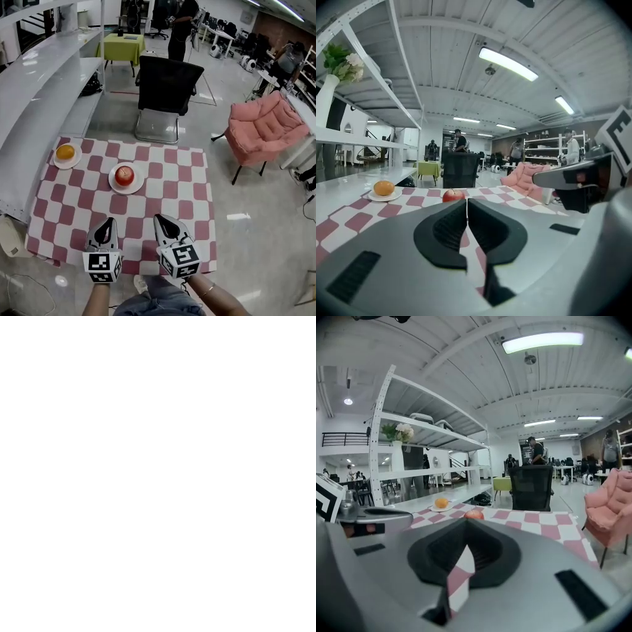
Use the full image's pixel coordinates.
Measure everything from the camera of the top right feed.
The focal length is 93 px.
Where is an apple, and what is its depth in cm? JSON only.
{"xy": [453, 195], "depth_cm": 28.7}
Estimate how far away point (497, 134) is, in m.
5.321
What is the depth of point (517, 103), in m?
2.812
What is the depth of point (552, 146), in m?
3.369
